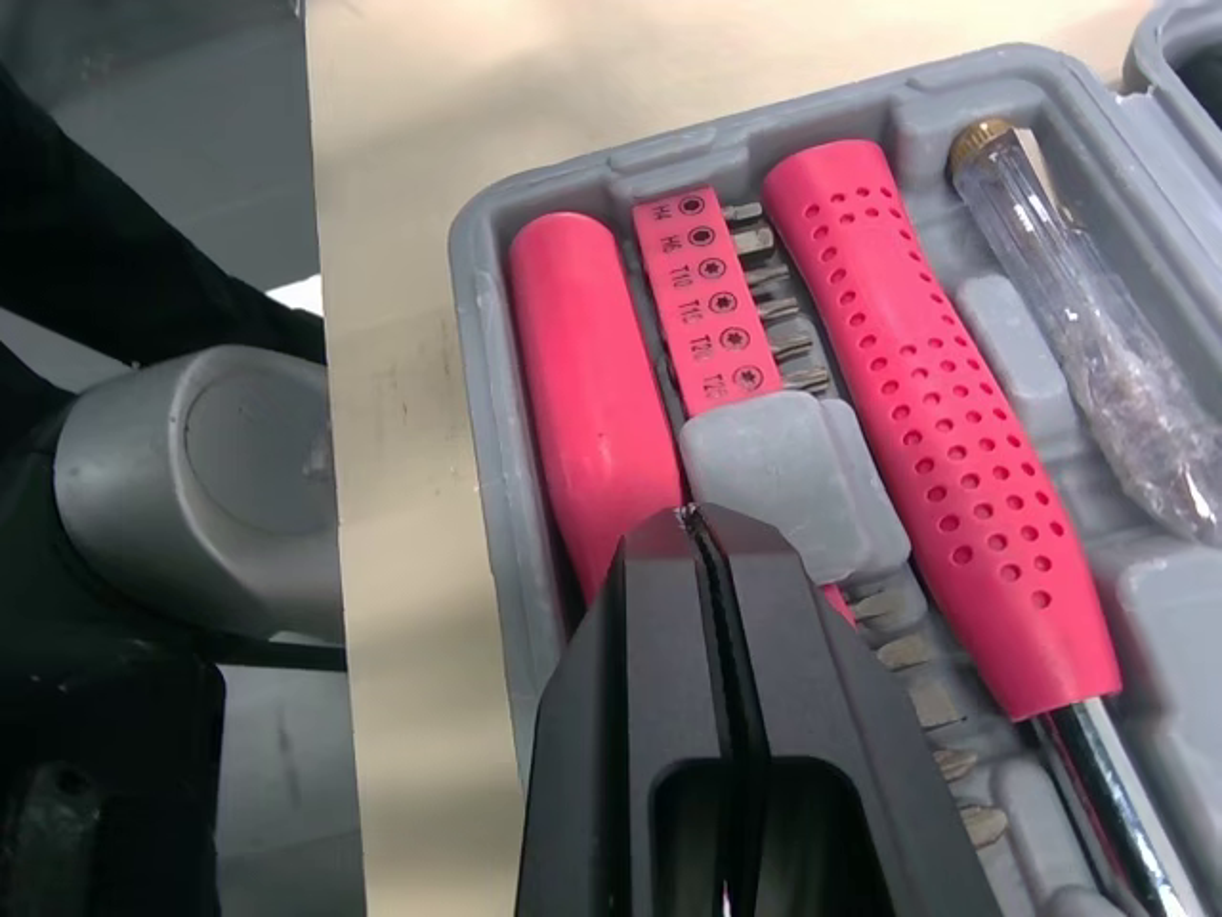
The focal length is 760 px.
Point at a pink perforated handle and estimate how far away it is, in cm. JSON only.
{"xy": [990, 530], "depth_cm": 10.7}
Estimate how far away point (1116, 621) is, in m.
0.102
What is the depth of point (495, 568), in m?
0.113
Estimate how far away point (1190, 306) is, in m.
0.117
